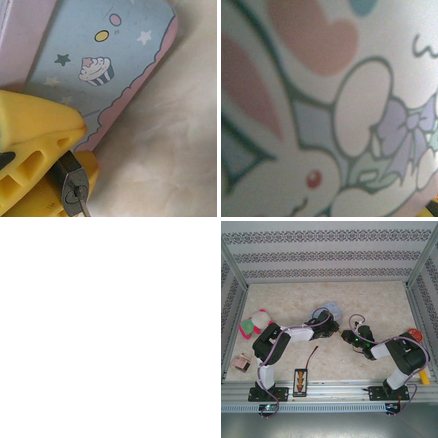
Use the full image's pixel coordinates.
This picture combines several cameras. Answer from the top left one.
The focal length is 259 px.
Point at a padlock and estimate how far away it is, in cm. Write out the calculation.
Pixel: (71, 182)
Opposite edges: (59, 189), (87, 177)
Span in pixels = √((87 − 59)² + (189 − 177)²) = 30 px
Real span ≈ 1.4 cm
Depth = focal length × real span ÷ span in pixels = 259 × 1.4 ÷ 30 = 12.1 cm
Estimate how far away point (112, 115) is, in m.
0.152
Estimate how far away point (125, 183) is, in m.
0.156
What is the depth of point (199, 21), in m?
0.129
